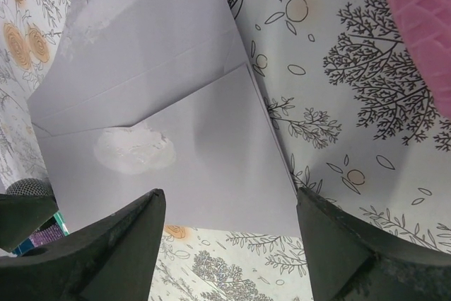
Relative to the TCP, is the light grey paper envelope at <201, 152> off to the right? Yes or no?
No
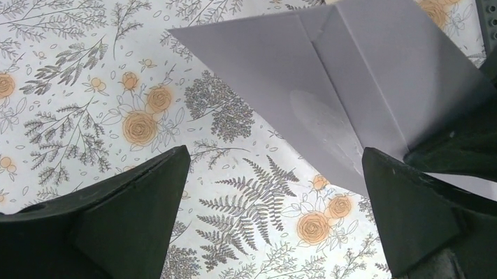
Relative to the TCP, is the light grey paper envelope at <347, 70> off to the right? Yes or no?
Yes
